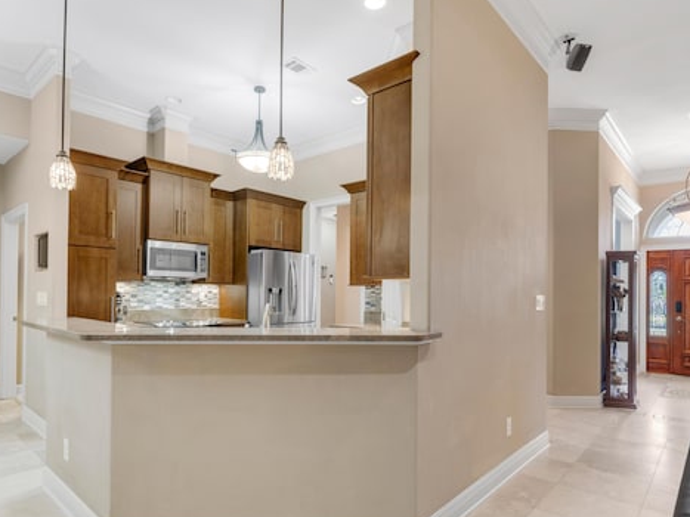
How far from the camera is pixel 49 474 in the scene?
2.66 m

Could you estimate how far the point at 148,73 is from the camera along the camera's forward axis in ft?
14.0

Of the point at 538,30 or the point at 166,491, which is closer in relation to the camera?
the point at 166,491

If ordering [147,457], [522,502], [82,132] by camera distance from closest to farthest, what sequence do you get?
[147,457] → [522,502] → [82,132]

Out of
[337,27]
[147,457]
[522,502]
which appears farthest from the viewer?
[337,27]

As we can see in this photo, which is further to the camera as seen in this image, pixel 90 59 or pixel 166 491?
pixel 90 59

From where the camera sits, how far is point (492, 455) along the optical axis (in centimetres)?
298

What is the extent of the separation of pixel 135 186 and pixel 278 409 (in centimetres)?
360

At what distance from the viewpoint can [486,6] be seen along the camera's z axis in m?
3.04

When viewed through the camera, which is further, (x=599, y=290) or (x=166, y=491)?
(x=599, y=290)

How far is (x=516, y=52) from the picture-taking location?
3.45 metres

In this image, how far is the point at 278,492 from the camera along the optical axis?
84.4 inches

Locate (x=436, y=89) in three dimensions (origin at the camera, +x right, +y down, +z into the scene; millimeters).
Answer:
(466, -873, 2501)

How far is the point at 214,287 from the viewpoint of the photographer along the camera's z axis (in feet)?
19.8

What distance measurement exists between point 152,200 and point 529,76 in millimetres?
3701

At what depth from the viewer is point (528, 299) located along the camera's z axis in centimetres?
355

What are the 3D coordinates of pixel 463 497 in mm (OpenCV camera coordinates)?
(657, 1344, 2601)

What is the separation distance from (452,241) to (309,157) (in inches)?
162

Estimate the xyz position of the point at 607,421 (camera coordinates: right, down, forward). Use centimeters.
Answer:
(257, 162, 471)

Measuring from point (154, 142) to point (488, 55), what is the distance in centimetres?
384

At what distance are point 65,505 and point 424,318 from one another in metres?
2.26

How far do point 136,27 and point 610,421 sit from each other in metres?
5.54

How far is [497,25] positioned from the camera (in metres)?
3.17
